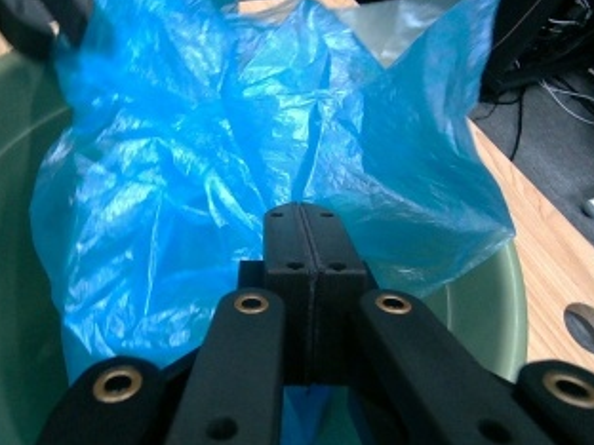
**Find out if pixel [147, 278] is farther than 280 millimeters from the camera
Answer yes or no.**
no

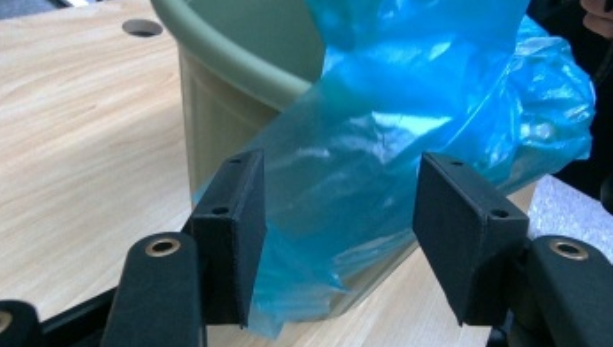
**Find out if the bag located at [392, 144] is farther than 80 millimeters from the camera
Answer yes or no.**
yes

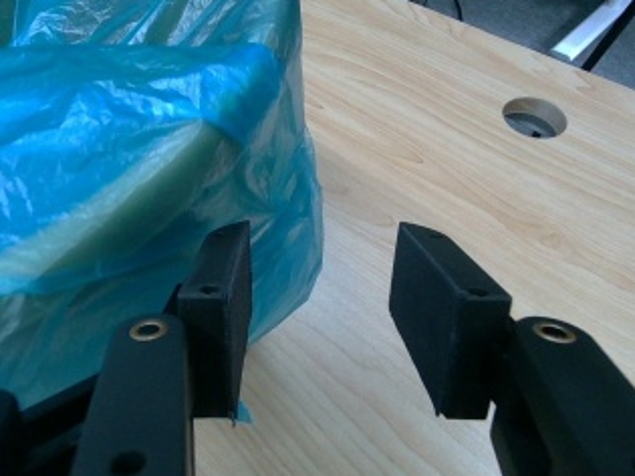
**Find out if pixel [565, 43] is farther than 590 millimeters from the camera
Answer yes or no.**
yes

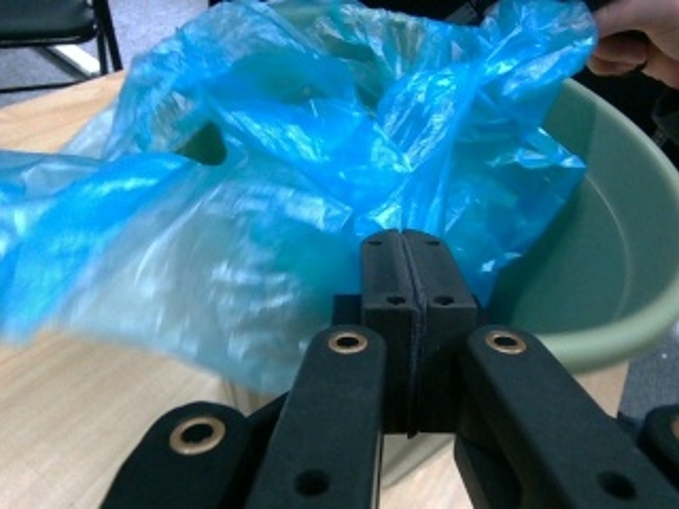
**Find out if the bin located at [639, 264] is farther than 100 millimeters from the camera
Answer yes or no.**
yes

